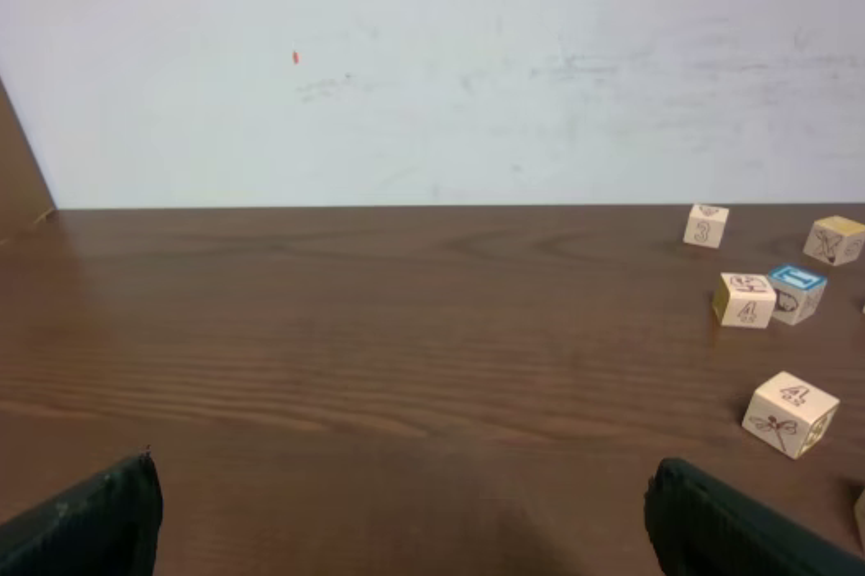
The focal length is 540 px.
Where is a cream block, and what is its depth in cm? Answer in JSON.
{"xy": [790, 412], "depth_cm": 28.1}
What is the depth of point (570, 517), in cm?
27.0
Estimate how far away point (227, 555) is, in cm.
26.3
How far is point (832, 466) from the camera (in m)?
0.284
